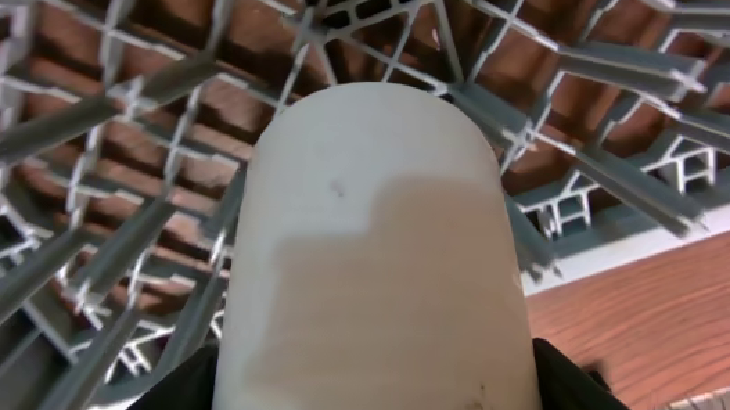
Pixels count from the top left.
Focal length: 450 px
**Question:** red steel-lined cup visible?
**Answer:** No.

